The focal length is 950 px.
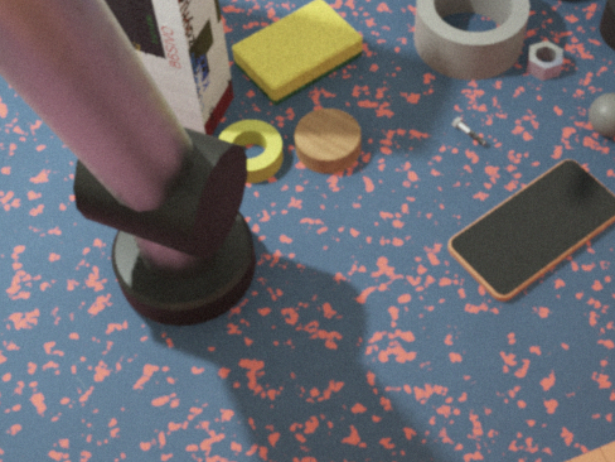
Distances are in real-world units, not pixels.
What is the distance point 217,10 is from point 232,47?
0.338 feet

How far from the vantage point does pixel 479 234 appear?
2.678ft

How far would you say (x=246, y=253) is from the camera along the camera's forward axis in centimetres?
78.4

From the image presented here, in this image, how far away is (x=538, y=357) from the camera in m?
0.759

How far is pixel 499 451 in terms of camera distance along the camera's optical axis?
718 mm

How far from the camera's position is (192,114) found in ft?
2.831

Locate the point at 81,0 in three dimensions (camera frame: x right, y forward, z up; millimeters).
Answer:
(-110, 477, 112)

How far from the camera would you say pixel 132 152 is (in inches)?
23.39

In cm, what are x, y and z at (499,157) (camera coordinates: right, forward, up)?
(17.7, 87.1, 6.8)

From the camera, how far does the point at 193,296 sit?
764 mm

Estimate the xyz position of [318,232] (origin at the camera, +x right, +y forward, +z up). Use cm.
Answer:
(0.9, 83.3, -0.2)

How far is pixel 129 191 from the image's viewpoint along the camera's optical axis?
643mm

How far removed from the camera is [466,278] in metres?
0.802
